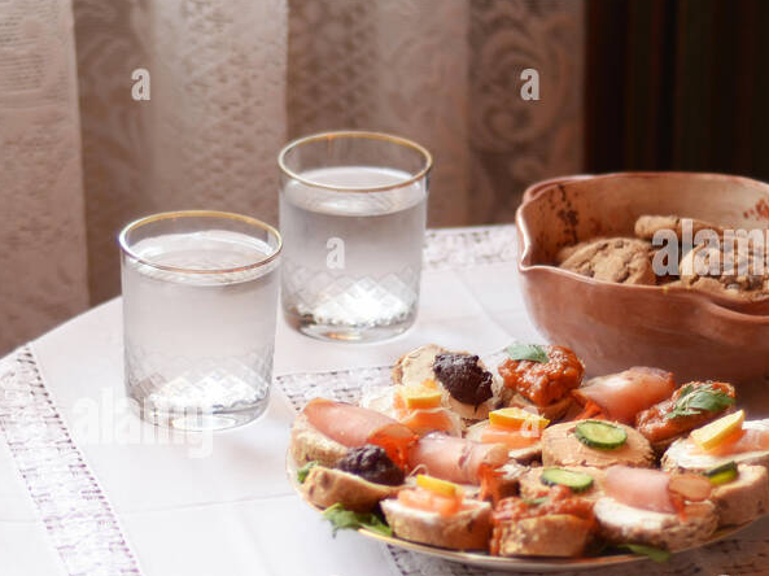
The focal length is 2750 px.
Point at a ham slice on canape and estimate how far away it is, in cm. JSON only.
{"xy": [654, 509], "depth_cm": 128.5}
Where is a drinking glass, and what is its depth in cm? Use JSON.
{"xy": [199, 317], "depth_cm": 142.0}
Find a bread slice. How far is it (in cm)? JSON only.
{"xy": [654, 524], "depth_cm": 127.2}
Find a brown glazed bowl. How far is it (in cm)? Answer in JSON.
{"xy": [669, 310], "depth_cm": 141.2}
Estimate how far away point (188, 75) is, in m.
1.86
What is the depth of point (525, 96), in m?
2.01
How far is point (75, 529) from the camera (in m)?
1.35
